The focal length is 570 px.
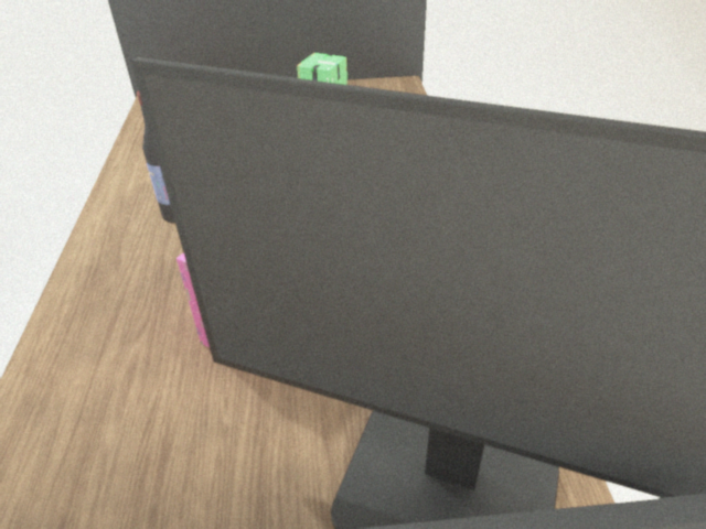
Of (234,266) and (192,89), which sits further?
(234,266)

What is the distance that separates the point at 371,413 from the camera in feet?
2.272

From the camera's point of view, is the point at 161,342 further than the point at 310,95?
Yes

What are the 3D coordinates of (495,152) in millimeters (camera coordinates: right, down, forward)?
(88, -69, 355)

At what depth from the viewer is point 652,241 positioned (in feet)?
1.160

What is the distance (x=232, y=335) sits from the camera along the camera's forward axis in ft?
1.908

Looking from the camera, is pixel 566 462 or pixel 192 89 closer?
pixel 192 89

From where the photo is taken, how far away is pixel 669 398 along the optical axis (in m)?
0.425

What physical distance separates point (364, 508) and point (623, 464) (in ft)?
0.852

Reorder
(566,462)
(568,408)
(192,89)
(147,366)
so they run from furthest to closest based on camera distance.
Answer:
1. (147,366)
2. (566,462)
3. (568,408)
4. (192,89)

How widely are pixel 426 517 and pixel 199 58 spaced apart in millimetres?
1227

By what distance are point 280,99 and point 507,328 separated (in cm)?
23.8

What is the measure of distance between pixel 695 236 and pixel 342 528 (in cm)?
43.2

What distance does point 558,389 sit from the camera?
461mm

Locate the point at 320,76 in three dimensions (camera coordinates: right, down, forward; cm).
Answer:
(-6.0, -34.4, 105.3)

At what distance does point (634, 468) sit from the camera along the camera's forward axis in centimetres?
48.5

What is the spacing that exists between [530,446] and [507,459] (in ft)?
0.439

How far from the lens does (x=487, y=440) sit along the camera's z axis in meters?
0.536

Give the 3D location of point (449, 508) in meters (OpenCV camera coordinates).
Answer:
(0.100, 0.254, 0.598)

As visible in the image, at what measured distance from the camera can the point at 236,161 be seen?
1.432ft

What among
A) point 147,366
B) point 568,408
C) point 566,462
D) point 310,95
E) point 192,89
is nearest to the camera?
point 310,95

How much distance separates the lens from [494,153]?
0.356m

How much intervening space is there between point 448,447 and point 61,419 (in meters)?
0.473
